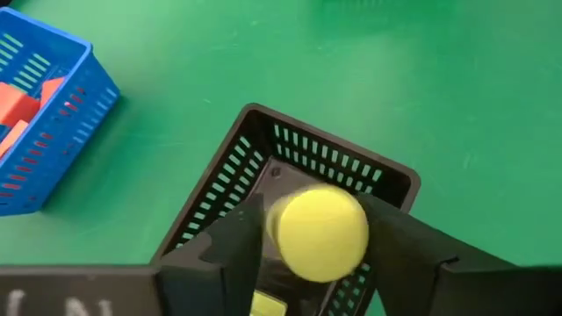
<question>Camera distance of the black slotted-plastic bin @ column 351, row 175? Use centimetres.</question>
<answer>18.1 centimetres</answer>
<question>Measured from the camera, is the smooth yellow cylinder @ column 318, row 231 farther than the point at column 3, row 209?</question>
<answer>No</answer>
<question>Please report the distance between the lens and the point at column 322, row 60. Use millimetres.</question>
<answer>242 millimetres</answer>
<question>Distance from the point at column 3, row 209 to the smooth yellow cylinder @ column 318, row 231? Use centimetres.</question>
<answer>25.1 centimetres</answer>
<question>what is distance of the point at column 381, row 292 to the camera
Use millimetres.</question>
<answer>87 millimetres</answer>
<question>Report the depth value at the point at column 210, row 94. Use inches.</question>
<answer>9.5 inches</answer>
